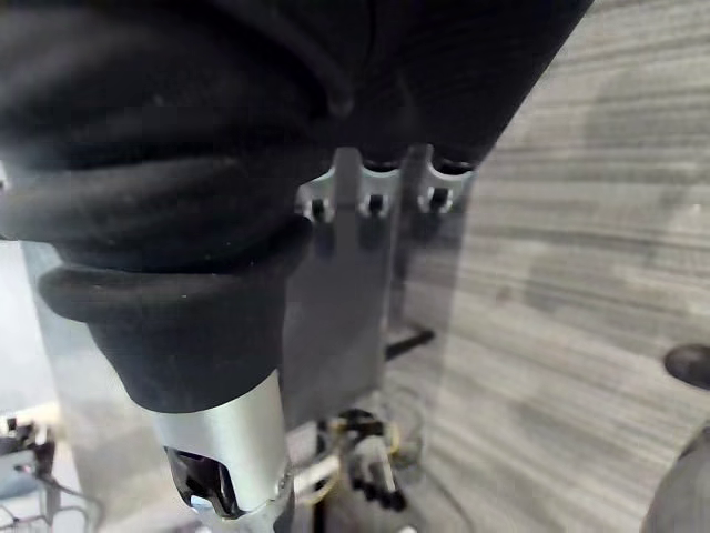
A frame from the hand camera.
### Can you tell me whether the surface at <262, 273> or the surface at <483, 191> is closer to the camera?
the surface at <262, 273>

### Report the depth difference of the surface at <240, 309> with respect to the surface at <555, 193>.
about -52.0cm

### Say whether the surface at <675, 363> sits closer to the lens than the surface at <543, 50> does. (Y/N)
N

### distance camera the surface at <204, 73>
about 4.1cm

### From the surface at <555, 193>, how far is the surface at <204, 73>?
about 67.0cm

